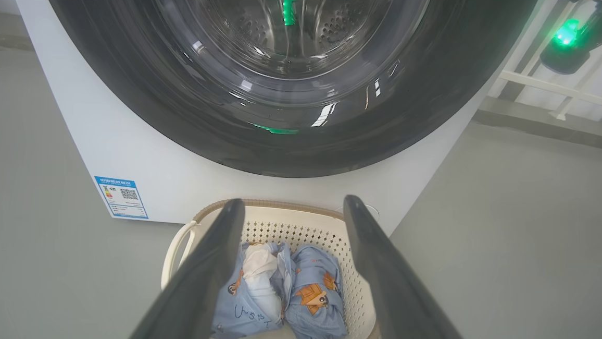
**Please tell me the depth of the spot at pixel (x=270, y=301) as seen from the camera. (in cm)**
Roughly 37.5 cm from the viewpoint.

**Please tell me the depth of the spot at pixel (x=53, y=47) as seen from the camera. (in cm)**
Roughly 29.9 cm from the viewpoint.

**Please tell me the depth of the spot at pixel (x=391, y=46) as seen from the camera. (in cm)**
Roughly 31.9 cm from the viewpoint.

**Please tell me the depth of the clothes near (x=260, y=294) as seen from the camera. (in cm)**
Roughly 37.3 cm from the viewpoint.

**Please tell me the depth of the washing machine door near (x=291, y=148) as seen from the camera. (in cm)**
Roughly 35.8 cm from the viewpoint.

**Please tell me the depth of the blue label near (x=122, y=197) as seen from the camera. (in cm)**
Roughly 46.3 cm from the viewpoint.

